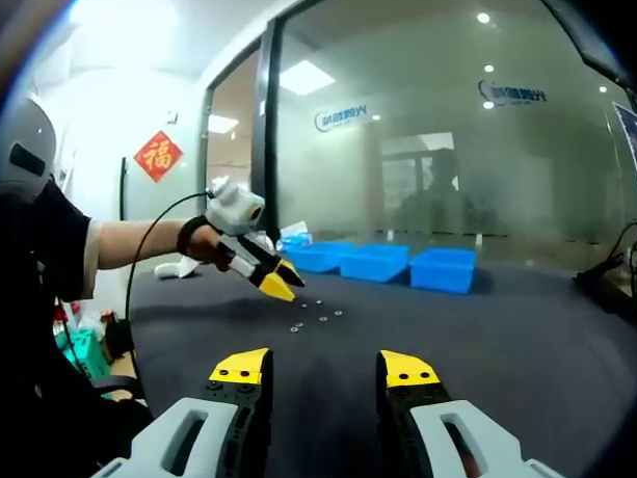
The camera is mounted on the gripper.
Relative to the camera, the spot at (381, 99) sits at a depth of 64.2 cm.
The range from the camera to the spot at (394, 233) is 69.1 cm.
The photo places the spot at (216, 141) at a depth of 154.7 cm.
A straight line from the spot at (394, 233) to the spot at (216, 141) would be 159.1 cm long.
